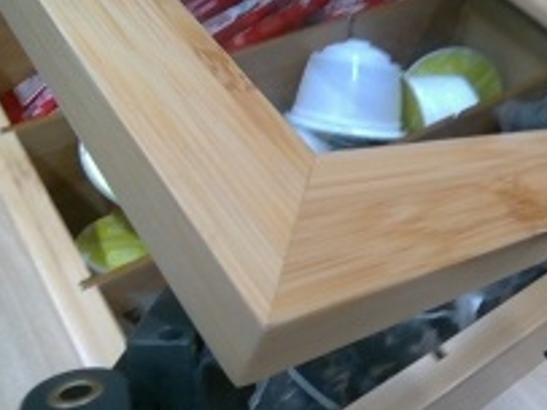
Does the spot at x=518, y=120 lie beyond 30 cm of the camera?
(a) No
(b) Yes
a

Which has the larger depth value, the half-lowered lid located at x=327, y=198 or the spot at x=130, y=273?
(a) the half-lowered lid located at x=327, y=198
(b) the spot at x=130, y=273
b

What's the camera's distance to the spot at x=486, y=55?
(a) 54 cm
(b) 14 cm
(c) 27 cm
c

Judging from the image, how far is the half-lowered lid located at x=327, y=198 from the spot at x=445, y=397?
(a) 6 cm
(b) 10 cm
b

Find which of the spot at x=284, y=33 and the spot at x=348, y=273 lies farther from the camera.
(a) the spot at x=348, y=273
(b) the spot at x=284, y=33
b

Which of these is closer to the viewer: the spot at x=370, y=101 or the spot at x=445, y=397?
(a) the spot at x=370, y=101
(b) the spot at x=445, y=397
b

